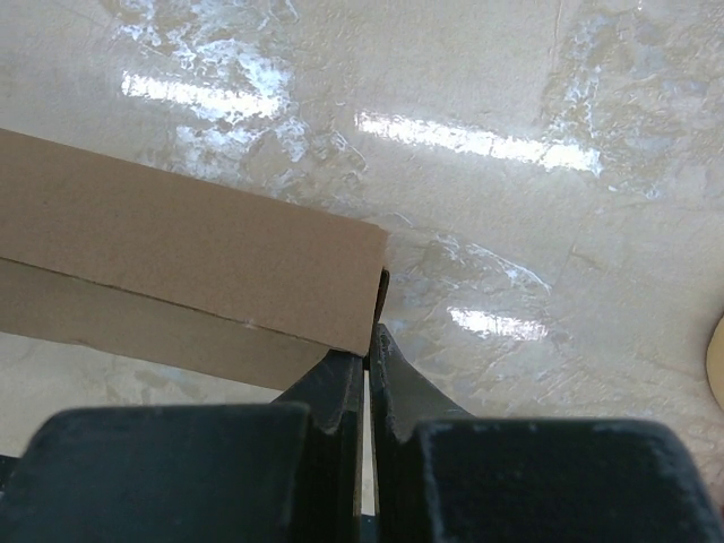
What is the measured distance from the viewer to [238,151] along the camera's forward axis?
23.0 centimetres

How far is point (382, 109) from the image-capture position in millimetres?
224

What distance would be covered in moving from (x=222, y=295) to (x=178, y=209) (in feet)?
0.107

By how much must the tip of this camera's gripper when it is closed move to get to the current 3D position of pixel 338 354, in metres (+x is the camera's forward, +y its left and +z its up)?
(-0.038, 0.007, -0.001)

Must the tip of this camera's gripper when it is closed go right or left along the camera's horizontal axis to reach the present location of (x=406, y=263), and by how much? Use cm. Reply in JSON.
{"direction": "right", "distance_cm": 2.0}

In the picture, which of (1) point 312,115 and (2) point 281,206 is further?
(1) point 312,115

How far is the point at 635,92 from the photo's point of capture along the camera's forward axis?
21.8cm

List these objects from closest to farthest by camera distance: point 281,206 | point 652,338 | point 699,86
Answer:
point 281,206 < point 699,86 < point 652,338

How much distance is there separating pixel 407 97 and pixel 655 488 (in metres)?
0.219

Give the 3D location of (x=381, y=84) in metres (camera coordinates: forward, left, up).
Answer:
(0.221, -0.005, 0.097)

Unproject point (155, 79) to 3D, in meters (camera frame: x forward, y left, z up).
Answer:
(0.224, 0.110, 0.101)

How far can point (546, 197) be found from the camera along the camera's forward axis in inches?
9.03

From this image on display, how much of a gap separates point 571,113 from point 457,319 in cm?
12.0

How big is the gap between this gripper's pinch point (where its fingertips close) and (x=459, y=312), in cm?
10.6

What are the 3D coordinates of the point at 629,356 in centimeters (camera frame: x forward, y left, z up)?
(24.5, -14.4, -4.4)

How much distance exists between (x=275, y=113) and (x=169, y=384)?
6.46 inches

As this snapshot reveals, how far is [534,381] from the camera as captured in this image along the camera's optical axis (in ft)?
0.820

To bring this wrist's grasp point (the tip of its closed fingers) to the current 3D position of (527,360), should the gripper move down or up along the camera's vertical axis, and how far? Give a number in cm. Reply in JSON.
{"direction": "down", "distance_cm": 2.8}

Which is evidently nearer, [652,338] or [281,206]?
[281,206]

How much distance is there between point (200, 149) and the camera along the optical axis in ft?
0.757

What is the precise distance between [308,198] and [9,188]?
13.1 centimetres

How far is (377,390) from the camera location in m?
0.091

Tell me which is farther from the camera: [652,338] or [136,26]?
[652,338]

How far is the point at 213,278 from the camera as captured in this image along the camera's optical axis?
11.9 cm

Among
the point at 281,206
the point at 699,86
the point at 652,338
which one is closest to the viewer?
the point at 281,206

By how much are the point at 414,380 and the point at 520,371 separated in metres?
0.175

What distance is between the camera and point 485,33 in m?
0.215
